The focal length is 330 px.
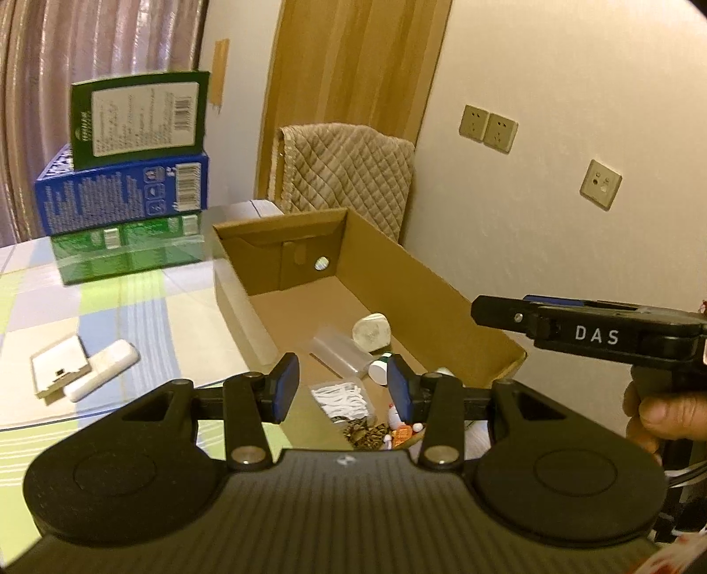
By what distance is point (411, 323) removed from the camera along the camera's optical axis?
436mm

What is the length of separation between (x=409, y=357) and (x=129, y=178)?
0.47 meters

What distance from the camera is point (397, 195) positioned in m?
0.91

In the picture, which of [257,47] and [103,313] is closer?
[103,313]

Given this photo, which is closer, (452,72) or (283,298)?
(283,298)

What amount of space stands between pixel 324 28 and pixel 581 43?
59.9cm

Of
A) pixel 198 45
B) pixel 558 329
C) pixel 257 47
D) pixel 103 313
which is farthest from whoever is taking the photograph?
pixel 198 45

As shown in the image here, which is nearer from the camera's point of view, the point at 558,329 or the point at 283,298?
the point at 558,329

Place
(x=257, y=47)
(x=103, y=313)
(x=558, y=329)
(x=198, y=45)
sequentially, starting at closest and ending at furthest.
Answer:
(x=558, y=329)
(x=103, y=313)
(x=257, y=47)
(x=198, y=45)

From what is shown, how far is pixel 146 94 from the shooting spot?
1.061ft

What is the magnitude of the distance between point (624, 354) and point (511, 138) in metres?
0.78

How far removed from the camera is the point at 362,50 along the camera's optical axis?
65.7 cm

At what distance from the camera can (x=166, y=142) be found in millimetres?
382

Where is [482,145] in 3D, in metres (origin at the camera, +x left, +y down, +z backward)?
(-0.361, -0.361, -0.774)

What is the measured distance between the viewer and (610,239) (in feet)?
1.85

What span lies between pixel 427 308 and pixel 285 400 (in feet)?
1.05

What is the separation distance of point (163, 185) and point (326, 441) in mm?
407

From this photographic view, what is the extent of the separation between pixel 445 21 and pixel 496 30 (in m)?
0.17

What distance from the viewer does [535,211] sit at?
704mm

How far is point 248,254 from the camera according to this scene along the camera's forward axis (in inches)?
17.19

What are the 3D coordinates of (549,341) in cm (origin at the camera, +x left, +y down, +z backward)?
(-8.9, 2.7, -12.4)

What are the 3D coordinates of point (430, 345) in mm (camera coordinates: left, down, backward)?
(-108, 83, -413)

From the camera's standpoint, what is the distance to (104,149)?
333 mm
